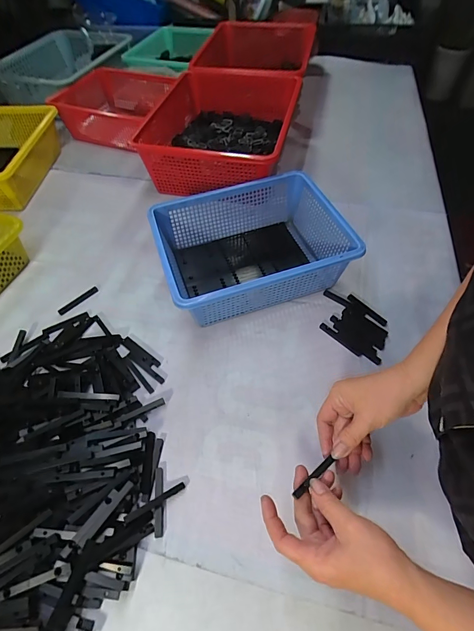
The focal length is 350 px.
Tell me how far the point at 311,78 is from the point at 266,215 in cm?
92.9

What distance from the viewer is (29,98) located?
0.97 metres

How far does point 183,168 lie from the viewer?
709 mm

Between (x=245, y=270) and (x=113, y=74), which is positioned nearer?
(x=245, y=270)

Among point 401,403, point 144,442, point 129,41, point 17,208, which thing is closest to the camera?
point 401,403

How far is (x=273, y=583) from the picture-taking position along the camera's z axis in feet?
1.25

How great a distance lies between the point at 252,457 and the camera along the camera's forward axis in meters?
0.46

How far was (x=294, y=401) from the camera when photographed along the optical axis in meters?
0.50

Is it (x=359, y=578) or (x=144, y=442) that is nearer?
(x=359, y=578)

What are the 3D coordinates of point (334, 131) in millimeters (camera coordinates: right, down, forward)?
(296, -560, 1066)

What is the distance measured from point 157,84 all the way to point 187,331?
858mm

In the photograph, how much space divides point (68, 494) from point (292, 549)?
0.845 ft

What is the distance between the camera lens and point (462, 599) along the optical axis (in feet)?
0.90

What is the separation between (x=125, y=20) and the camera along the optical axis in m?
1.39

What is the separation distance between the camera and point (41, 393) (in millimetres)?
486

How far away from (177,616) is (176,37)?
1.71 m

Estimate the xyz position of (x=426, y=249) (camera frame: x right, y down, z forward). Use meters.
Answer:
(0.370, -0.130, 0.688)

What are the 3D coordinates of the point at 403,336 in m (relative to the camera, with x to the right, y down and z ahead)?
(0.264, 0.033, 0.556)

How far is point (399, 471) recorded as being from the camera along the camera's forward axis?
44.5cm

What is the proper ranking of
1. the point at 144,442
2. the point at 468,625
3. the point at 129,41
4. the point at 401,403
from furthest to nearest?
the point at 129,41 → the point at 144,442 → the point at 401,403 → the point at 468,625

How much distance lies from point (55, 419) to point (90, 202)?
55.1cm

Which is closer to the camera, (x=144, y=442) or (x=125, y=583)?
(x=125, y=583)

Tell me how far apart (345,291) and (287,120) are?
422mm
